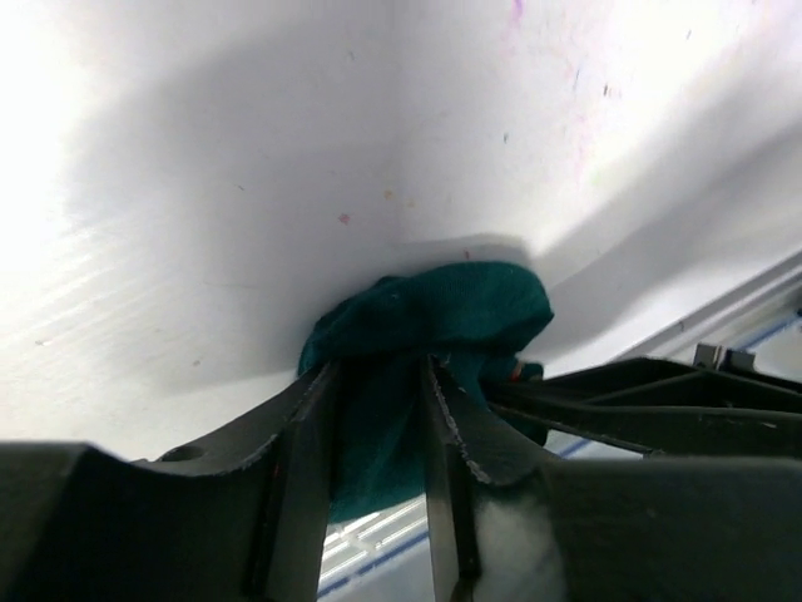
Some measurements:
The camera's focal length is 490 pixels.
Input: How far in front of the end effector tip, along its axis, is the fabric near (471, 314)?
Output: 0.4 inches
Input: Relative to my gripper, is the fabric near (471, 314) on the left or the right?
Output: right
